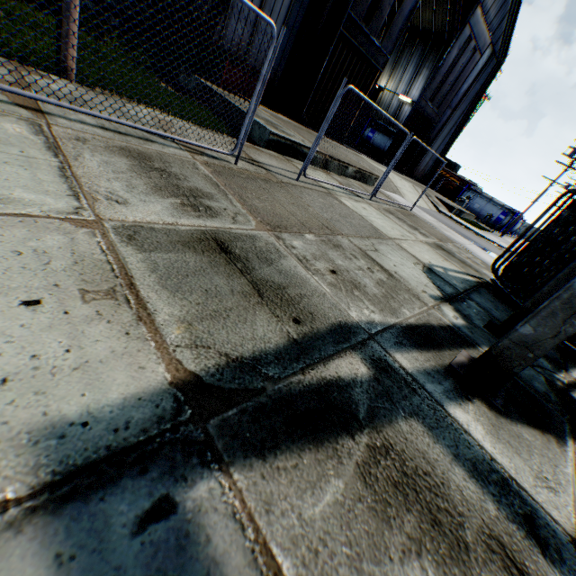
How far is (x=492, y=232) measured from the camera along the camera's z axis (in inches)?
1153

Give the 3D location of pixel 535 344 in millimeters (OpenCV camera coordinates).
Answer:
(2371, 538, 2754)

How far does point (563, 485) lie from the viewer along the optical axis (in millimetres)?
2453

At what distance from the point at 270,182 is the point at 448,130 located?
1142 inches

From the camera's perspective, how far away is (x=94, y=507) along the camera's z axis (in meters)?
1.08

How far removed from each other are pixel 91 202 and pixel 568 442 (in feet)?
17.4

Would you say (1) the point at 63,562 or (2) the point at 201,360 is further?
(2) the point at 201,360

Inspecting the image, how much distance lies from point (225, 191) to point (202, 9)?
10.8 metres

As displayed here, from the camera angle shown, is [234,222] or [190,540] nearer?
[190,540]

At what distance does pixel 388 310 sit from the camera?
3.58 meters

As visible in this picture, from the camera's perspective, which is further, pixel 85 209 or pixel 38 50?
pixel 38 50

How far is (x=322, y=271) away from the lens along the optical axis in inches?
142

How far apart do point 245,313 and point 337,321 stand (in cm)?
100

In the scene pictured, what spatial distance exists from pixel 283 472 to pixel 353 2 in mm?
18630

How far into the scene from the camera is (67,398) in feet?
4.30

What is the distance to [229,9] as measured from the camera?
1078 centimetres

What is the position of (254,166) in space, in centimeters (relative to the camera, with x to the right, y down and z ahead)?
(-72, -258, 613)

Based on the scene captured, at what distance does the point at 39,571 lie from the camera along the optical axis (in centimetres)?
91

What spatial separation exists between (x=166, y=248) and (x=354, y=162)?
11907mm

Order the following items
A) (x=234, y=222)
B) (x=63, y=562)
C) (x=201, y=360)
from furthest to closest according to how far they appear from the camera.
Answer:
(x=234, y=222) → (x=201, y=360) → (x=63, y=562)

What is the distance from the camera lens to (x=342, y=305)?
124 inches

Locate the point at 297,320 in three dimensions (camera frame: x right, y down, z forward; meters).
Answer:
(0.08, 0.29, 2.56)

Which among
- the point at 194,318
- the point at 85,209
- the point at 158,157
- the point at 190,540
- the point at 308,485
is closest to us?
the point at 190,540
